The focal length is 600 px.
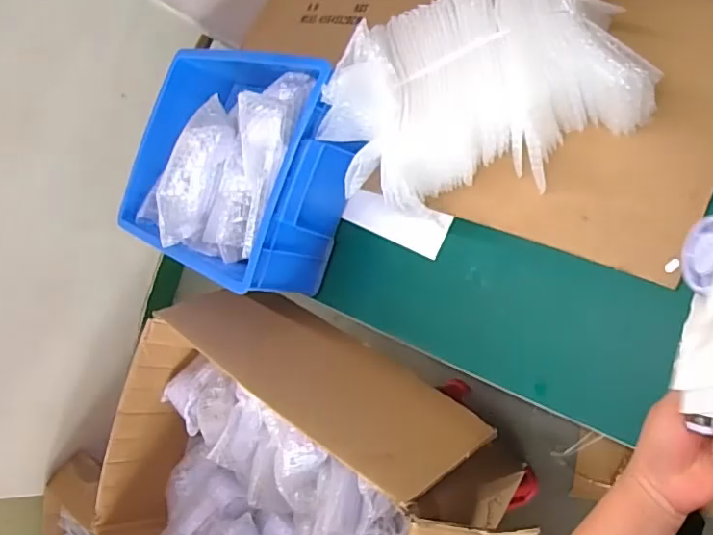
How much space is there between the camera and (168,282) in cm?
196.9

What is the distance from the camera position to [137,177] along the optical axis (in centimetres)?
93.4

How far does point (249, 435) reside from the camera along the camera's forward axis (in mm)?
861

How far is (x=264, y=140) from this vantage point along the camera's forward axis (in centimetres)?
70.7

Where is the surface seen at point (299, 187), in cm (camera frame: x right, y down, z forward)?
(-7.4, -9.7, 73.4)

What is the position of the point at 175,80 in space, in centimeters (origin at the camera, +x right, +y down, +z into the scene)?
(-31.6, -30.4, 91.3)

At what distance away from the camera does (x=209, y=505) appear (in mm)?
901

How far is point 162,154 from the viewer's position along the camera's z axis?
3.026ft

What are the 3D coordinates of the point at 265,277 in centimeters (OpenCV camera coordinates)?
(-11.7, 0.9, 74.8)

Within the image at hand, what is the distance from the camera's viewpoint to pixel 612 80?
20.33 inches

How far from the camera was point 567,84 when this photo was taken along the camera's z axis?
0.554 m

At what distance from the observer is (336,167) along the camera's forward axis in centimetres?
77.4
